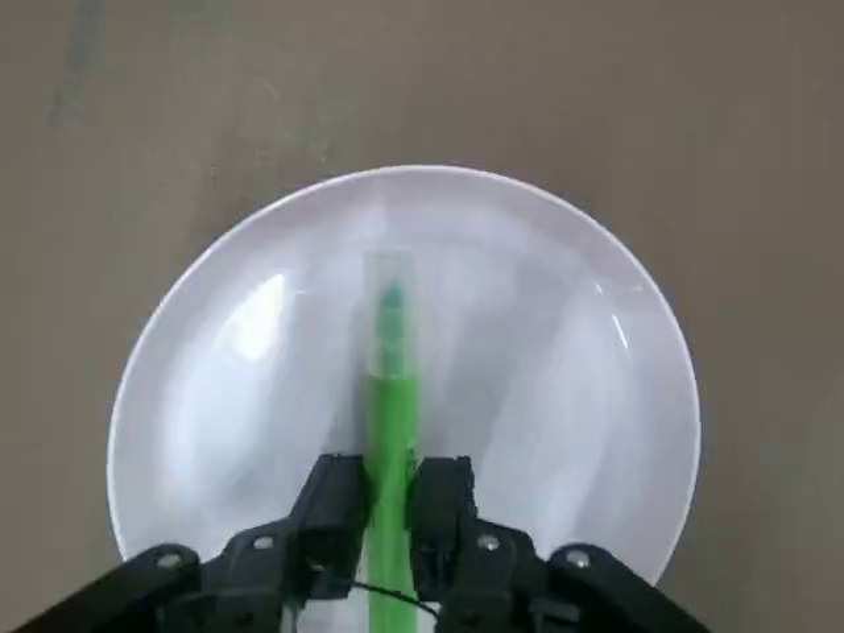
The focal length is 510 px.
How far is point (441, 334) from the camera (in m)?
0.164
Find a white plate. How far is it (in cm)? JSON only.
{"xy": [558, 376], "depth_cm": 17.0}
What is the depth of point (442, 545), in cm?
11.3
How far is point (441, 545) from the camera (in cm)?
11.3
